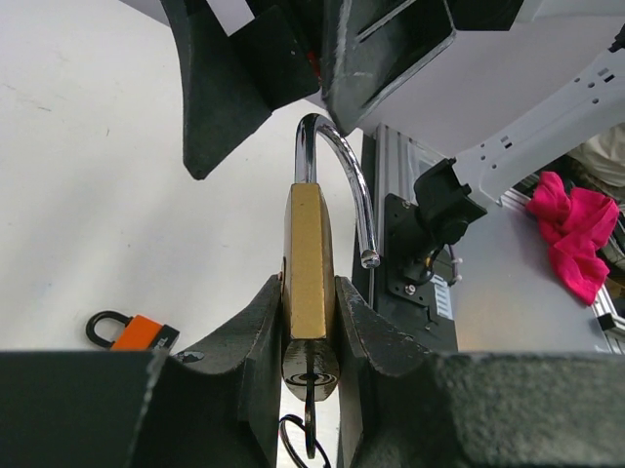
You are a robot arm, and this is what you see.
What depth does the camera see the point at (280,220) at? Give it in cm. 50.4 centimetres
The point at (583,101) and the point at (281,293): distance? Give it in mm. 408 millimetres
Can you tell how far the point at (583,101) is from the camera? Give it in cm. 37.7 centimetres
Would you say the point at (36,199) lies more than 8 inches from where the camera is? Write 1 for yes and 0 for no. 1
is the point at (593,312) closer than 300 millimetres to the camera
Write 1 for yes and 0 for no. 0
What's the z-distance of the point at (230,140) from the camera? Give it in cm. 21.5 centimetres
